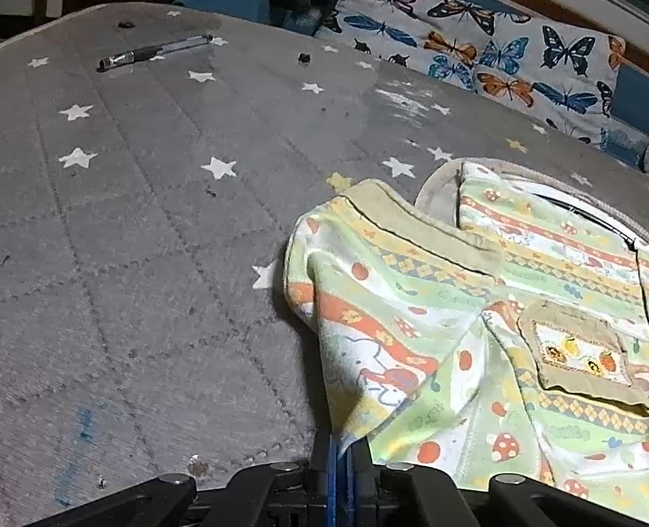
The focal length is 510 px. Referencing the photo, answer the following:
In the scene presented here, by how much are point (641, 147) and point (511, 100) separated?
0.700 metres

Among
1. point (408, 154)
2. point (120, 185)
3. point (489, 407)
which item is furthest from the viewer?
point (408, 154)

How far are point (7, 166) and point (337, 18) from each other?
1698 millimetres

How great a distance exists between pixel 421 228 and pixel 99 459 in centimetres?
21.3

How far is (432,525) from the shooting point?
2.91 inches

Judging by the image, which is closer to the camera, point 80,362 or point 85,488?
point 85,488

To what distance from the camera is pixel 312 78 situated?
47.3 centimetres

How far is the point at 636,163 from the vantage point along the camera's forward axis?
1.868 meters

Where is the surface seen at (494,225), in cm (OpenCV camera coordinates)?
(11.7, -2.8, 33.6)

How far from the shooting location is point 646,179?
0.577m

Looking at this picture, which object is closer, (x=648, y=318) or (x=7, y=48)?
(x=648, y=318)

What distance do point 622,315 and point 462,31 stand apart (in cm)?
171.9

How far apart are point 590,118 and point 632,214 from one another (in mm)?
1593

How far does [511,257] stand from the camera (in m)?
0.317

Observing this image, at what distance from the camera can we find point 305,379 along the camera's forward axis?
0.657 ft

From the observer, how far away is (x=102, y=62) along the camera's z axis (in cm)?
38.8

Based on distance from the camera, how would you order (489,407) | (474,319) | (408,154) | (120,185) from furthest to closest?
(408,154) > (120,185) > (474,319) > (489,407)

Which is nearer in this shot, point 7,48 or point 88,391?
point 88,391

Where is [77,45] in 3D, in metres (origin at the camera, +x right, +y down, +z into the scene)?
(-0.245, -0.223, 0.429)

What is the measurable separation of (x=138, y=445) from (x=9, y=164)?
8.14 inches

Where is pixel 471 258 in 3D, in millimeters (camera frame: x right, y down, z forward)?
(86, -4, 288)

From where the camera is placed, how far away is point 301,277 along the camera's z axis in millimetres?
228

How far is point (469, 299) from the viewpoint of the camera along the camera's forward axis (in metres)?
0.250
